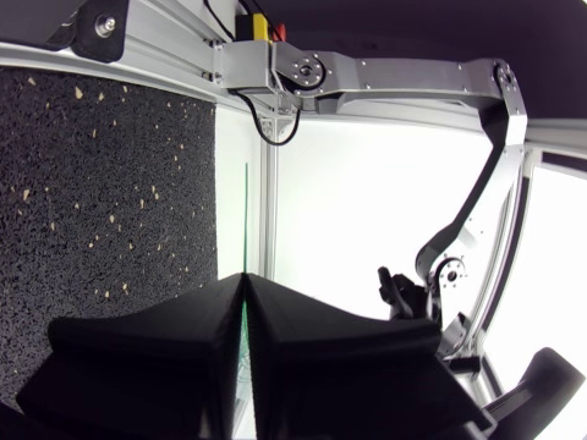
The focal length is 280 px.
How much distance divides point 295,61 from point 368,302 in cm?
74.7

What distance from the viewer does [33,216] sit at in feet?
0.320

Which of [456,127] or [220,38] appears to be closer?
[220,38]

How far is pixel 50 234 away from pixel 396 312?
1.073 feet

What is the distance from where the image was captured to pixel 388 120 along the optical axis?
0.641 metres

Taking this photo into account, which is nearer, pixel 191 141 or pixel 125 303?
pixel 125 303

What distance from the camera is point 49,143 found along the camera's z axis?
103 millimetres

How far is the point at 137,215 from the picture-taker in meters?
0.199

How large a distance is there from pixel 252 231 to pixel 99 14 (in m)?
0.601

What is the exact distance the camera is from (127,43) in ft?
0.418

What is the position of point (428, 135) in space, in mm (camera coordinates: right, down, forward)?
(378, -223, 674)

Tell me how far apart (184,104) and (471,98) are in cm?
34.7

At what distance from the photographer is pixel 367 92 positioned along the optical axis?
290mm

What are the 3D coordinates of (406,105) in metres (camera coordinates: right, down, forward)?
(0.296, -0.280, 0.621)

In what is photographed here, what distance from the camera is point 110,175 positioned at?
0.161m

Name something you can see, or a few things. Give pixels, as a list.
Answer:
- strap (246, 220)

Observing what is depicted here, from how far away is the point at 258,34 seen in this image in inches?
16.64

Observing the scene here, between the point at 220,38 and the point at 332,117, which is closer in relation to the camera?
the point at 220,38
